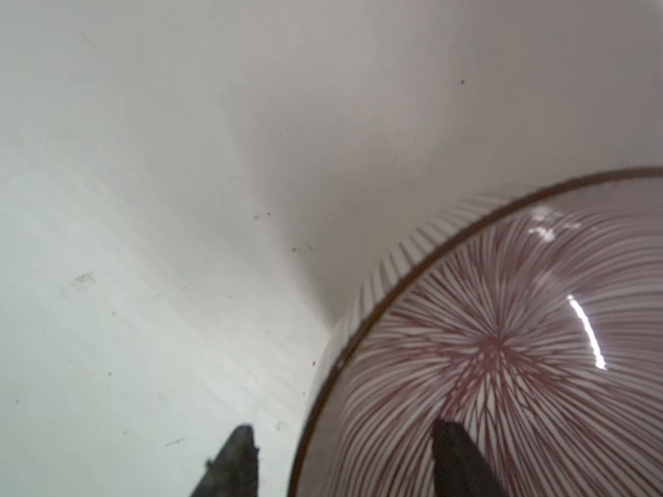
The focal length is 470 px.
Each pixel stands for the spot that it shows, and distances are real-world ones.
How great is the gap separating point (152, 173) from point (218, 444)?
0.076 metres

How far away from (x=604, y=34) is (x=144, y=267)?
0.133 metres

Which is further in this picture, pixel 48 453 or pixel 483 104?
pixel 48 453

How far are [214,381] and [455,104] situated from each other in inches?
3.80

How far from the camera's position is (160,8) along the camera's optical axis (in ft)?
0.340

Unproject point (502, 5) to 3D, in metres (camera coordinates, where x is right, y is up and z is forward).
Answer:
(0.043, 0.058, 0.110)

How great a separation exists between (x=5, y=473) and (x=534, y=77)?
0.173 metres

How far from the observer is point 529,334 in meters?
0.129

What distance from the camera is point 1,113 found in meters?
0.108

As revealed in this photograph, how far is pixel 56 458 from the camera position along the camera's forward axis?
0.462 ft

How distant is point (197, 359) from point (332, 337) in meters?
0.037

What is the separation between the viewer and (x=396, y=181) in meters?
0.124

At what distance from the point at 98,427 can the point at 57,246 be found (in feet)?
0.163

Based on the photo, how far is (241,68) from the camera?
11.0cm

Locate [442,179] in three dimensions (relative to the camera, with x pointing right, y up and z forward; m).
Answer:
(0.030, 0.018, 0.125)

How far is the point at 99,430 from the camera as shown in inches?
5.48

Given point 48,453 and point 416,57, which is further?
point 48,453

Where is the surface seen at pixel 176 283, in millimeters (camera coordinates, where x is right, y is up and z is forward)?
(-40, -7, 127)

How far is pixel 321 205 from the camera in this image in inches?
4.88

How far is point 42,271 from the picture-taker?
0.122 m

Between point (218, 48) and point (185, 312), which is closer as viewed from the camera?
point (218, 48)
